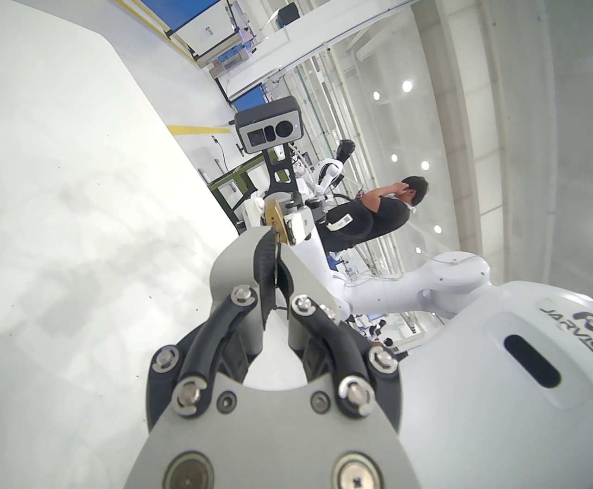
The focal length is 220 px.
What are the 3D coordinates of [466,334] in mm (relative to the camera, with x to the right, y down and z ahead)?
(261, 122, 296)

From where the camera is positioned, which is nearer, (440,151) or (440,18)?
(440,18)

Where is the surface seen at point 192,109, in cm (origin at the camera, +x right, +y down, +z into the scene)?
(-121.5, -187.8, 296.3)

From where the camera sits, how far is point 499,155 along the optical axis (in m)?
3.181

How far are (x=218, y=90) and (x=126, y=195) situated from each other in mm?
6433

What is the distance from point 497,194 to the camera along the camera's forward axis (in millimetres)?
3531

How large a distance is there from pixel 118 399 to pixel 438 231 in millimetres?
6069

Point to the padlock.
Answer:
(273, 213)

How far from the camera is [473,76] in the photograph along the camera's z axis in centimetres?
267.1

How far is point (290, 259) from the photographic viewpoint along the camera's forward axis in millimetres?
118

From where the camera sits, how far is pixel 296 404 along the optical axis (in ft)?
0.189

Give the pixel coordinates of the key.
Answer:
(276, 262)

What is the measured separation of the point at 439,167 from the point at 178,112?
461.6 cm

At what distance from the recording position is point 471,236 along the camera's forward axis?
14.086ft

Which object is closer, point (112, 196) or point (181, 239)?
point (112, 196)

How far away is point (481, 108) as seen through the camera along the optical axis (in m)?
2.863

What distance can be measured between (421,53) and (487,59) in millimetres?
1131

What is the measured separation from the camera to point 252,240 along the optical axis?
11.4 cm
